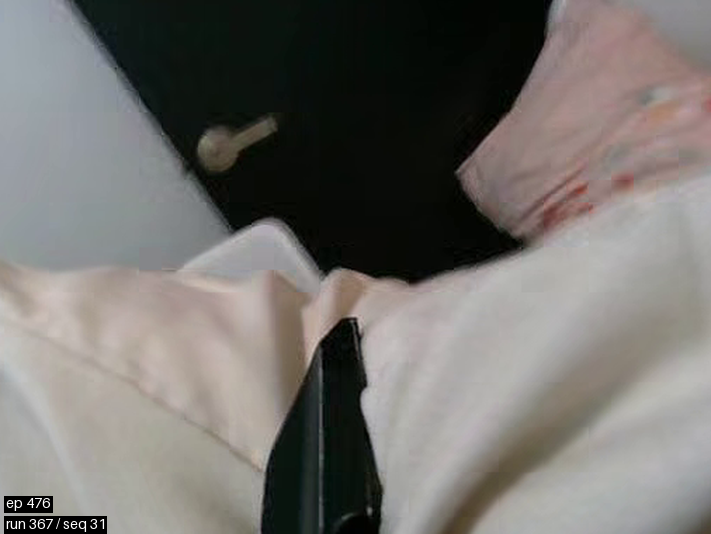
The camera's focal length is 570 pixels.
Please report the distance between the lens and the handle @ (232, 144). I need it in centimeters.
96.9
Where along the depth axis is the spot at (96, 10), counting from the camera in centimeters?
85.0
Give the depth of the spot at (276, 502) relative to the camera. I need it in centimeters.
7.5
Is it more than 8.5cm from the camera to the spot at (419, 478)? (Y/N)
N
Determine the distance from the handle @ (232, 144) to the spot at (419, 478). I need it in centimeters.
95.8
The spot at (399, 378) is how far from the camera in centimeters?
7.8
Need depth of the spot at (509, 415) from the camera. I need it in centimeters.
6.6
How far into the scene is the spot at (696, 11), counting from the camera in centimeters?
90.0
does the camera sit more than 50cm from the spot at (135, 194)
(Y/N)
Y
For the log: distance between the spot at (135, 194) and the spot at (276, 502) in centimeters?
93.4
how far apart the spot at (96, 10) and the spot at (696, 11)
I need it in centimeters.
92.1
